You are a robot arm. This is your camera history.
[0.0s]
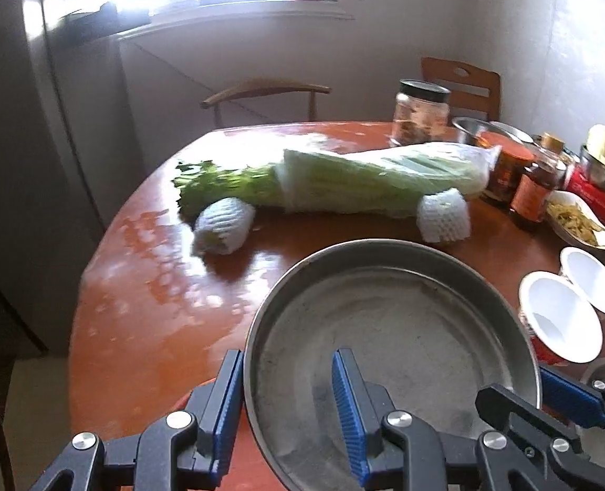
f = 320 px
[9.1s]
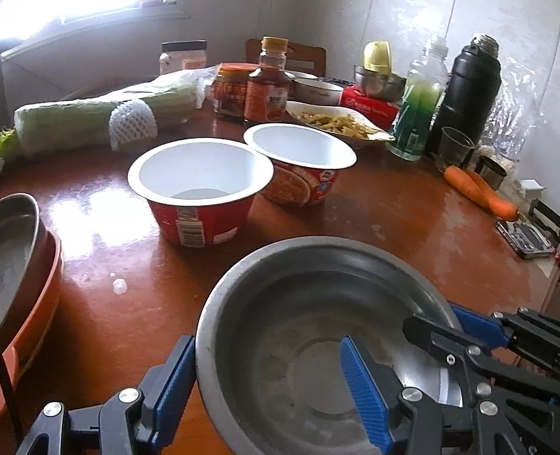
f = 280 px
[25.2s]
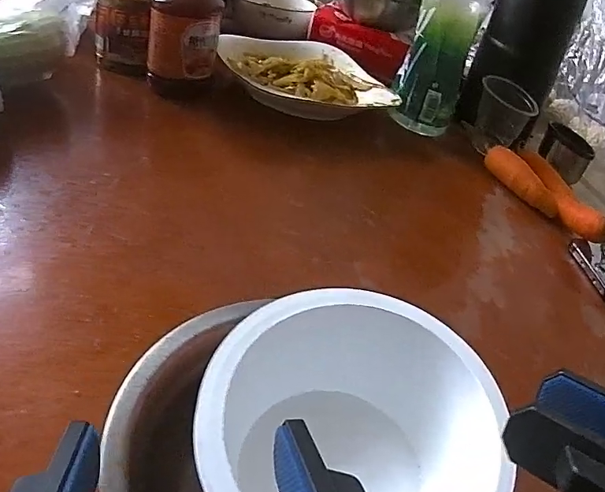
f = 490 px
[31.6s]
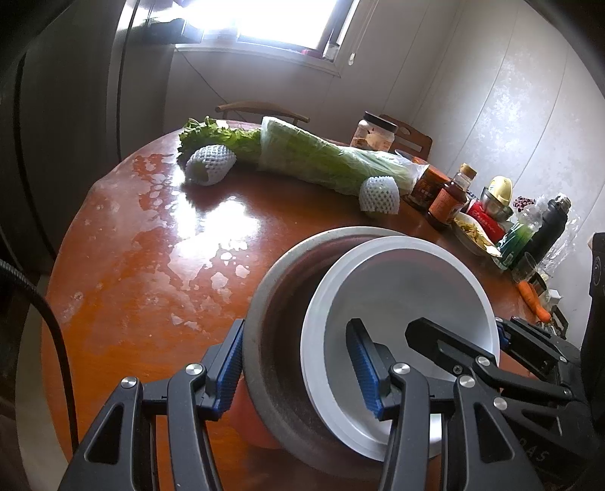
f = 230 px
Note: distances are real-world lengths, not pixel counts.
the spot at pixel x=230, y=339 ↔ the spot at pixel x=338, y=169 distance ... 30.2 cm
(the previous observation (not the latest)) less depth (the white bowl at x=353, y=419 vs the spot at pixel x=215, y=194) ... the white bowl at x=353, y=419
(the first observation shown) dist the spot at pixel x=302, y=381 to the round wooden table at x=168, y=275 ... 23.5 cm
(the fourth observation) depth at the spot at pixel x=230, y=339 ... 9.7 cm
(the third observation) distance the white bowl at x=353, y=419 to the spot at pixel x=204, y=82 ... 33.1 cm
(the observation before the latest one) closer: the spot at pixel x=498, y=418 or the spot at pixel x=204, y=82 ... the spot at pixel x=498, y=418
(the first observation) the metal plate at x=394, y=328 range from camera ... 15.3 cm
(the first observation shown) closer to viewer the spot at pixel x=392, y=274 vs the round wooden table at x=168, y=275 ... the spot at pixel x=392, y=274
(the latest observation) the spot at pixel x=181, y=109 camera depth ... 90.1 cm
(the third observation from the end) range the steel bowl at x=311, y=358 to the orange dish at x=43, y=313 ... 15.0 cm
